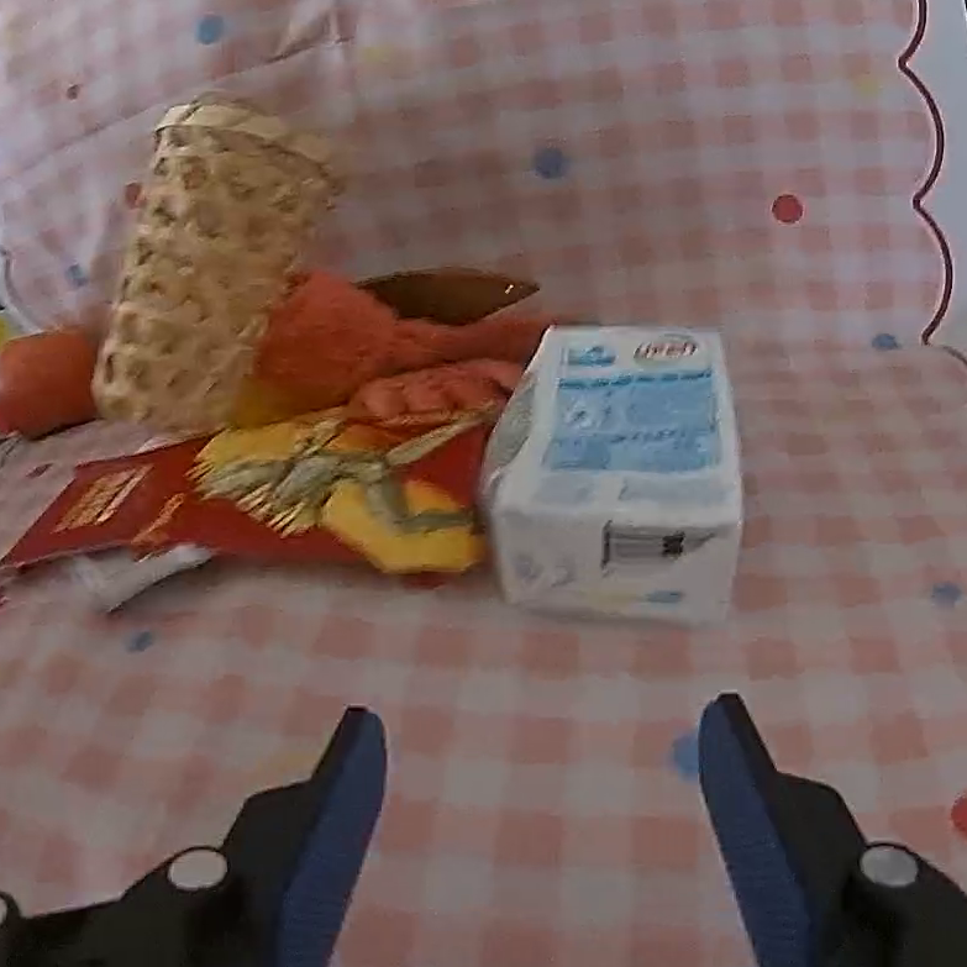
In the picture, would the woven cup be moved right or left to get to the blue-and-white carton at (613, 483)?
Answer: right
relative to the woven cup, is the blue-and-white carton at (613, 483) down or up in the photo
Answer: down
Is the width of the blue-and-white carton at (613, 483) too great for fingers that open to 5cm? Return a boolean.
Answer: true
